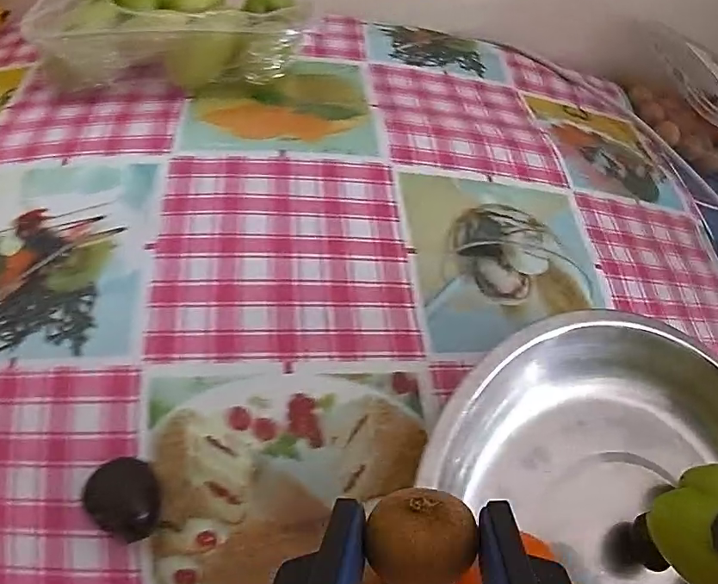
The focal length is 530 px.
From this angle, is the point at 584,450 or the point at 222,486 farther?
the point at 584,450

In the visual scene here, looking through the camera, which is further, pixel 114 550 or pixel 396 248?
pixel 396 248

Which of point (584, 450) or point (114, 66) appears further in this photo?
point (114, 66)

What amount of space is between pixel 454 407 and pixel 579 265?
154mm

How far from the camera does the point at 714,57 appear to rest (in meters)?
0.410

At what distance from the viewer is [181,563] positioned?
165 millimetres

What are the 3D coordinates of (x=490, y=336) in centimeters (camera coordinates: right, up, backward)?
(6.3, -2.1, -24.9)

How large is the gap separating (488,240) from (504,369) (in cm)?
10.3

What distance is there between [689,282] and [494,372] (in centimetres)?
21.1

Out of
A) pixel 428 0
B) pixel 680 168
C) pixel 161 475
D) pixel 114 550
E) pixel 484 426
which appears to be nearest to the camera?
pixel 114 550

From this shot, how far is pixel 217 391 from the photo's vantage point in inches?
8.10

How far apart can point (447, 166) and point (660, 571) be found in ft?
0.817

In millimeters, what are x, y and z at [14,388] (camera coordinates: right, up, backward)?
(-147, -34, -187)

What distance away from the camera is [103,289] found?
0.222 m

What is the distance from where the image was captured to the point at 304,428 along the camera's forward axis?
0.669 ft

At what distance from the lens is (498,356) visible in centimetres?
20.2

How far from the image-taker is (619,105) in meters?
0.413

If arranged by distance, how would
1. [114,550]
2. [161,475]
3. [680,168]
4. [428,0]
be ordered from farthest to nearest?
[428,0]
[680,168]
[161,475]
[114,550]

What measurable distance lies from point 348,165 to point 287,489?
0.180 metres

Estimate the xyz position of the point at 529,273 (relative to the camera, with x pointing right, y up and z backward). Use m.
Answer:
(0.092, 0.012, -0.279)

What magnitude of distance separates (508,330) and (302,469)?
12.3 centimetres

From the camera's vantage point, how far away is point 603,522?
0.667 feet

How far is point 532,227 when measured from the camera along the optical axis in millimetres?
300
